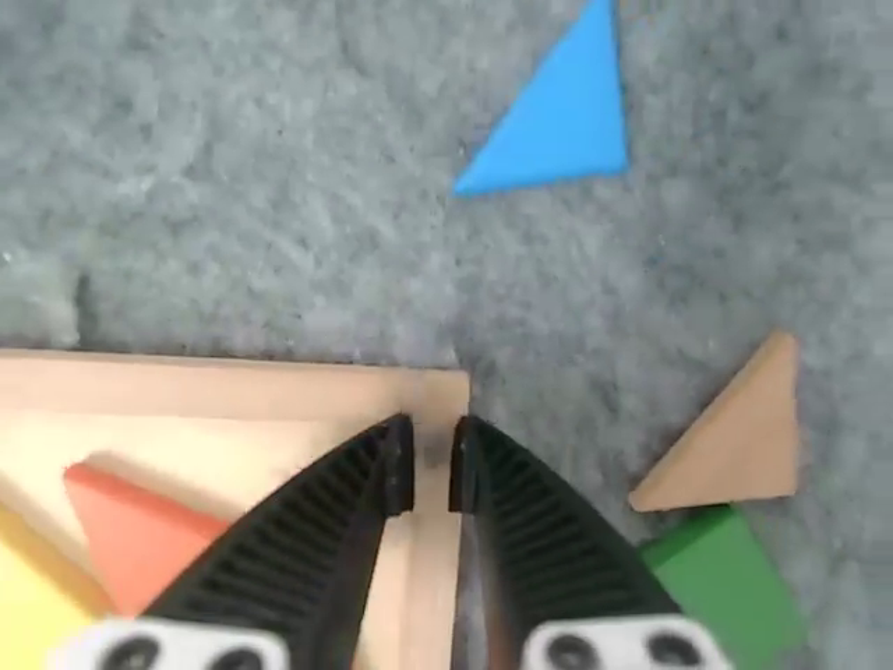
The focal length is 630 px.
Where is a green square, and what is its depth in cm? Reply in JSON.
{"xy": [712, 564], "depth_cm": 14.2}
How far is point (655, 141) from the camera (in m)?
0.138
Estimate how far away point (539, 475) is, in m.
0.110
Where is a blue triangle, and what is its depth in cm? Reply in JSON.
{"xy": [563, 131], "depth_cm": 13.0}
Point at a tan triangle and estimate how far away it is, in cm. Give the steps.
Location: (736, 454)
Edge pixels: (703, 413), (793, 492)
Size in the image = √((793 - 703)² + (492 - 413)²) = 120 px
Real size ≈ 2.7 cm
Depth = focal length · real size / size in the image = 630 · 2.7 / 120 = 14.2 cm
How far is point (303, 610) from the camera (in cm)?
8.1
